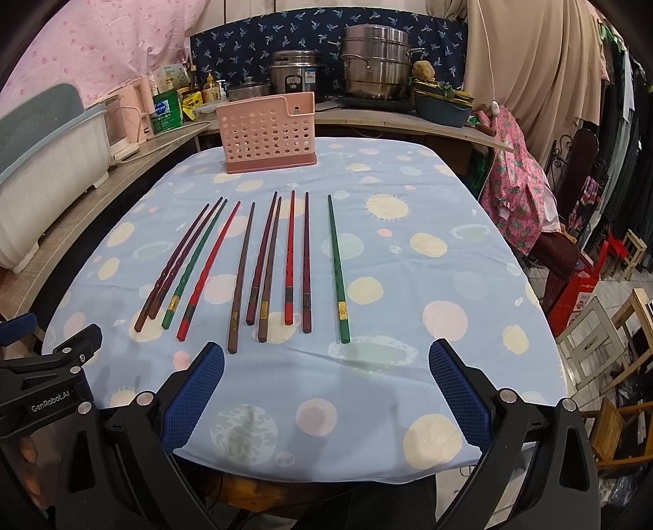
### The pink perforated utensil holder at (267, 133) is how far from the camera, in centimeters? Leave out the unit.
40.6

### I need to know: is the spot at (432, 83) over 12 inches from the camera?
yes

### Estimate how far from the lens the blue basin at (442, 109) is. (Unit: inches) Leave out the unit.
26.6

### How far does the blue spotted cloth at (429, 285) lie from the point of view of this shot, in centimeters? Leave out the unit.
24.5

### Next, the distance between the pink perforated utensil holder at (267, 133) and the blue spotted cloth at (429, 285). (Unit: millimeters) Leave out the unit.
382

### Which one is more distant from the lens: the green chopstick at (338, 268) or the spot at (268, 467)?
green chopstick at (338, 268)

